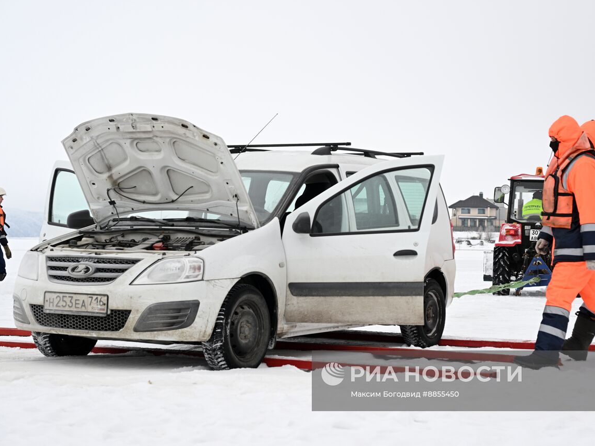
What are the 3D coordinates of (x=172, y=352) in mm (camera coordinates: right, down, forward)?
(-1118, 1165, 7294)

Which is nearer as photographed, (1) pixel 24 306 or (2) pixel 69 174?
(1) pixel 24 306

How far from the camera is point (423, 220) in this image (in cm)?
674

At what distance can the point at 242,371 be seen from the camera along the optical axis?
5.82 meters

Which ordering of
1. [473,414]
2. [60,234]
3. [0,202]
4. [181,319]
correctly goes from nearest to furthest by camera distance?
1. [473,414]
2. [181,319]
3. [60,234]
4. [0,202]

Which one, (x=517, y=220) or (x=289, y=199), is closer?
(x=289, y=199)

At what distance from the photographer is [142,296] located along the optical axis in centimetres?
575

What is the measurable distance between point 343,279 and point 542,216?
1654 millimetres

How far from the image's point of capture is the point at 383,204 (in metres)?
7.05

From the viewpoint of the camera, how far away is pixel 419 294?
21.5ft

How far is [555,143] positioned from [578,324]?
4.99 feet

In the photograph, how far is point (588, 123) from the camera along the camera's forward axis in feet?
20.0

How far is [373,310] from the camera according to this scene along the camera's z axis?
21.5 feet

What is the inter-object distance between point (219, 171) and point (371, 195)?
145cm

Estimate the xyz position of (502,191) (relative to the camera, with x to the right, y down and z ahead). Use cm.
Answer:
(386, -60, 1523)

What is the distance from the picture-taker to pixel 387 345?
7.84m

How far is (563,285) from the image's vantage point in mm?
5729

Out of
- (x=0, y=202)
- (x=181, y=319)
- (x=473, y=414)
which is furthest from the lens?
(x=0, y=202)

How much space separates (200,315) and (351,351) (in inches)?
75.1

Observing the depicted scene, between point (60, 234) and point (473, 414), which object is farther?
point (60, 234)

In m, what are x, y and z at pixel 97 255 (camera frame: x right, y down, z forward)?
(-1.48, 0.24, 6.05)

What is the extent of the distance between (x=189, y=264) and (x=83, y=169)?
156cm

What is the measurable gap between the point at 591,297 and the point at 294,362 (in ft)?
7.53
